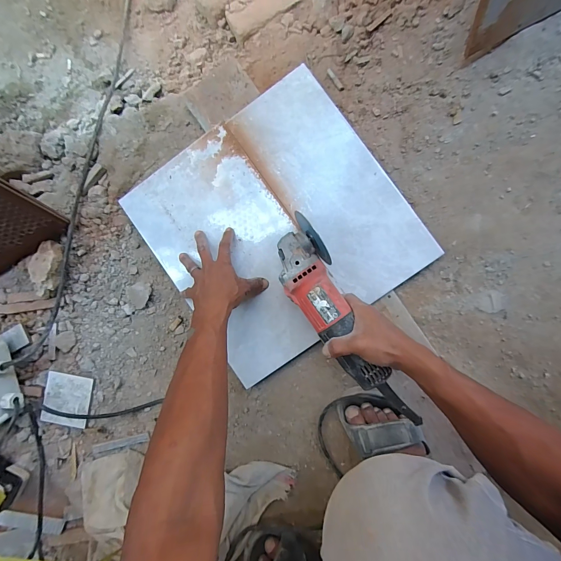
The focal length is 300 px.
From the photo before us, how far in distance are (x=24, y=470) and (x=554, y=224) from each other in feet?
3.30

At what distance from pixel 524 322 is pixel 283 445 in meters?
0.46

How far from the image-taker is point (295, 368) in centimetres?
53.2

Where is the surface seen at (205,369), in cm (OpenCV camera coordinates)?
(-8.0, 9.4, 32.2)

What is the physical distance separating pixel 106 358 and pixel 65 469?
0.718 ft

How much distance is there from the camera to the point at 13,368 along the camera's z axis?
1.710 ft

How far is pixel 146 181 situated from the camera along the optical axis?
0.53m

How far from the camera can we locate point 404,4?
1.756ft

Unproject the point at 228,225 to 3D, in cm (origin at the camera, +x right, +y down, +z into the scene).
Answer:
(-8.9, -9.3, 51.5)

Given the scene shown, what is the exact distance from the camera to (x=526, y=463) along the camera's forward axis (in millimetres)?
293

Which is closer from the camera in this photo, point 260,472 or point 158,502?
point 158,502

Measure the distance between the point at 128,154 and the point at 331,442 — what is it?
634mm

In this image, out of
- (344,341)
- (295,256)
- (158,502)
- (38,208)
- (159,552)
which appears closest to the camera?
(159,552)

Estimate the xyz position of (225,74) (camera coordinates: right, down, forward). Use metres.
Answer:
(-0.100, -0.371, 0.549)

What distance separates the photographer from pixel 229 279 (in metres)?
0.44

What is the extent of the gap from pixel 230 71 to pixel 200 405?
55.9cm

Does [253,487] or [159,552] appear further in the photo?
[253,487]

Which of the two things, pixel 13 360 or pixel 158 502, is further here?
pixel 13 360

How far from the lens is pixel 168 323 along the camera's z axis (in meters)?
0.55

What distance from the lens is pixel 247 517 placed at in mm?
530

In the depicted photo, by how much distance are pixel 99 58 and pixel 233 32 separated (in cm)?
33.8

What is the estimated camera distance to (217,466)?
0.893 ft

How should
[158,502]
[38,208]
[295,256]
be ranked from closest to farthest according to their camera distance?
[158,502] → [295,256] → [38,208]
